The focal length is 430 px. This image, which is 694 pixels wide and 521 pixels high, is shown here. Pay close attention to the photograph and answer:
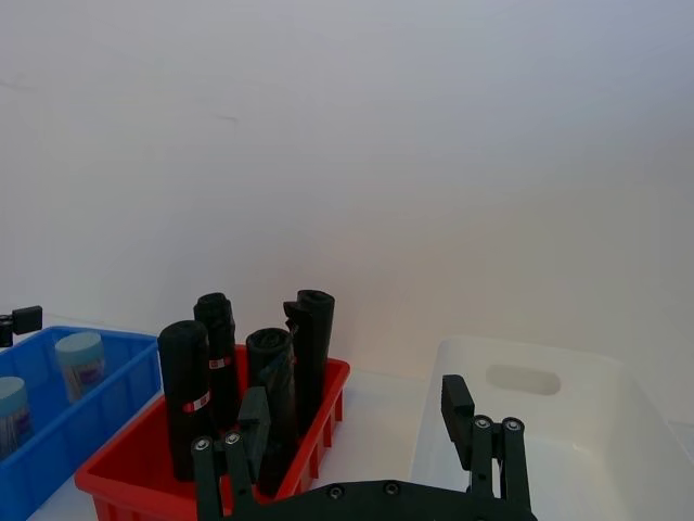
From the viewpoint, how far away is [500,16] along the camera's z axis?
43.9 cm

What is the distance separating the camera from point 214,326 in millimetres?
455

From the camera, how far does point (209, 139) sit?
58.5cm

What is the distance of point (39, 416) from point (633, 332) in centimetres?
72.4

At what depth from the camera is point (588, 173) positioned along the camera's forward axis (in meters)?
0.460

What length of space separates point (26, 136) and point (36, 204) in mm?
111

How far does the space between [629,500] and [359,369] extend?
1.144 ft

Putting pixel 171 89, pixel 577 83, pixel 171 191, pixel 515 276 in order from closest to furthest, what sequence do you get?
pixel 577 83
pixel 515 276
pixel 171 89
pixel 171 191

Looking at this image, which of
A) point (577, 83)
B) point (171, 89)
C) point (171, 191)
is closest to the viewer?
point (577, 83)

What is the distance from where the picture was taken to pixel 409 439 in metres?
0.494

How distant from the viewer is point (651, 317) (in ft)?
1.591

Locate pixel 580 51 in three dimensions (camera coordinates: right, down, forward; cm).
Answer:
(23.8, -21.2, 42.8)

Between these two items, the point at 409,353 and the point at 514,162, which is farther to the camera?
the point at 409,353

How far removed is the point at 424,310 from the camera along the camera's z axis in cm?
57.0

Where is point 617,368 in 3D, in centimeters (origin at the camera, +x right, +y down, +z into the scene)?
(27.3, 10.8, 42.6)

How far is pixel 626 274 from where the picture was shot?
18.85 inches

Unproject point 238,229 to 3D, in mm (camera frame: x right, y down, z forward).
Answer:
(-156, -46, 618)

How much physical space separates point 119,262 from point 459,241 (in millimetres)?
541

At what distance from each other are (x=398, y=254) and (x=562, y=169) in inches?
8.37

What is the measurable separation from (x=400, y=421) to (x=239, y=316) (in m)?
0.298

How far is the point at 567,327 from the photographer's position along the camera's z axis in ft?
1.700

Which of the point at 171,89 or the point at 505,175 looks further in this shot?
the point at 171,89
